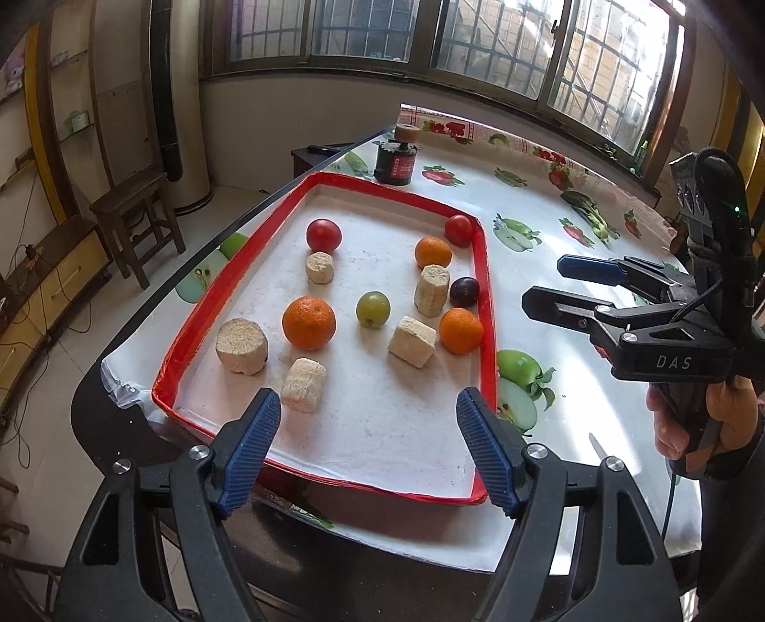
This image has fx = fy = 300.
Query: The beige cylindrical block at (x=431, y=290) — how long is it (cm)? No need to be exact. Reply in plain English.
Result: Around 4 cm, longest side.
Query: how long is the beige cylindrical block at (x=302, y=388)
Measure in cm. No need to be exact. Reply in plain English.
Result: I'd put the beige cylindrical block at (x=302, y=388) at 3 cm.
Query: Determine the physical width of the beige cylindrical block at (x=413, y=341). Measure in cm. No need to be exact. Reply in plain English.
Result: Roughly 3 cm.
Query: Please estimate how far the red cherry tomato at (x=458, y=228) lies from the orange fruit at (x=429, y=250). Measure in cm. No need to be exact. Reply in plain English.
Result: Approximately 7 cm.
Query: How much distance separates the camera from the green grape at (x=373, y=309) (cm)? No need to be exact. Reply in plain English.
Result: 21 cm or so.
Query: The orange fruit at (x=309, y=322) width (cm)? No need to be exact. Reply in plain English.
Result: Probably around 4 cm.
